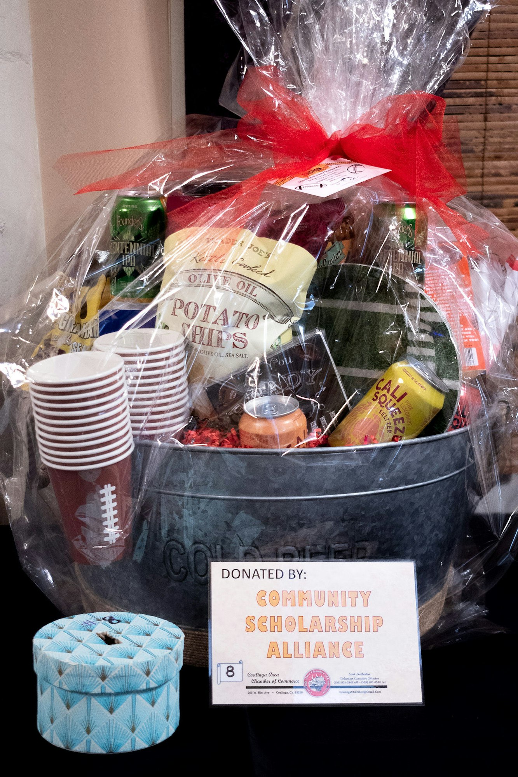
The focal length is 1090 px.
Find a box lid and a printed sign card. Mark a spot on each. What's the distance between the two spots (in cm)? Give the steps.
Box lid: at (107, 652), depth ~ 94.2 cm
Printed sign card: at (314, 633), depth ~ 98.6 cm
Gap across the image ~ 18.1 cm
Depth gap = 98.6 - 94.2 = 4.4 cm
Distance = sqrt(gap across the image**2 + depth gap**2) = sqrt(18.1**2 + 4.4**2) = 18.6 cm
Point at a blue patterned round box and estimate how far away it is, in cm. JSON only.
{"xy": [107, 680], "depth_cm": 92.2}
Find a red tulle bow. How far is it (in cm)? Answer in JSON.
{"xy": [302, 148], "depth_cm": 118.9}
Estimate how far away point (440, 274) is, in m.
1.12
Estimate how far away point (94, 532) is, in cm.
102.3
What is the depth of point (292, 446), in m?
1.00
